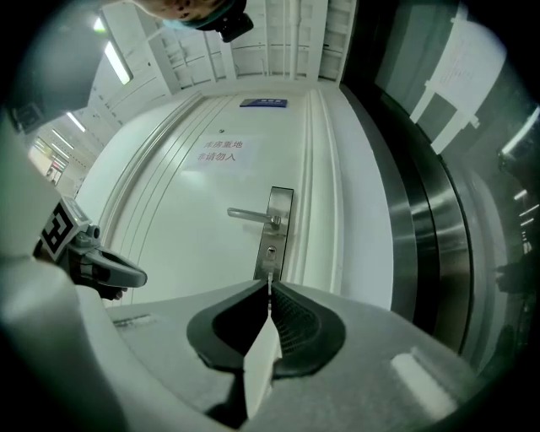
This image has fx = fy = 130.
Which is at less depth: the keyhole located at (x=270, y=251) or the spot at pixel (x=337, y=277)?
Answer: the spot at pixel (x=337, y=277)
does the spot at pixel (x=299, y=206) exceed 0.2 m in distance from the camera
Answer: yes
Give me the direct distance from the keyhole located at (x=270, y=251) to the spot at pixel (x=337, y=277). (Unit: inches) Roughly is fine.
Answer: approximately 7 in
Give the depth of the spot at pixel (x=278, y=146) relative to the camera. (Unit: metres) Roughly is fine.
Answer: approximately 0.48 m
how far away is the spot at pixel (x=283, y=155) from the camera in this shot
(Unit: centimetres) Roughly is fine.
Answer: approximately 46 cm
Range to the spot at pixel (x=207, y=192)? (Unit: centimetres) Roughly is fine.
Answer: approximately 41 cm
